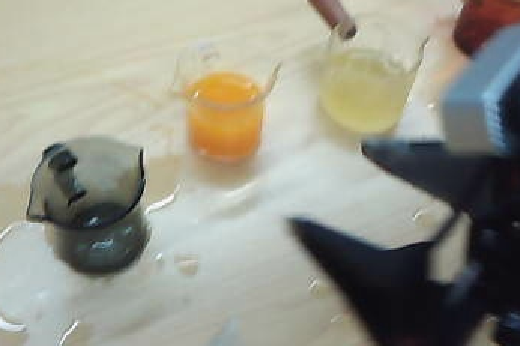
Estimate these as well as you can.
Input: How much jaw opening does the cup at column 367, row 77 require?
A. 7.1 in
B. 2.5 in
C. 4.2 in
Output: B
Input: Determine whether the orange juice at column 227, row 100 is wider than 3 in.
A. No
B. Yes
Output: A
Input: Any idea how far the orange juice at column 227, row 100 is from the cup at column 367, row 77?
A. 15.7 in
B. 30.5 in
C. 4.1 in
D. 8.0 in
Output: C
